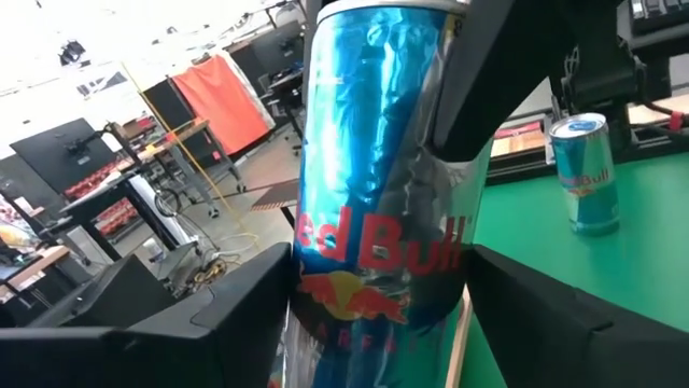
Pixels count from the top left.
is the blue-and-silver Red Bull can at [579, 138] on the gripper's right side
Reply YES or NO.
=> YES
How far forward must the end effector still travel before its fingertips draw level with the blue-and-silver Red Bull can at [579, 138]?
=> I'd say 0.258 metres.
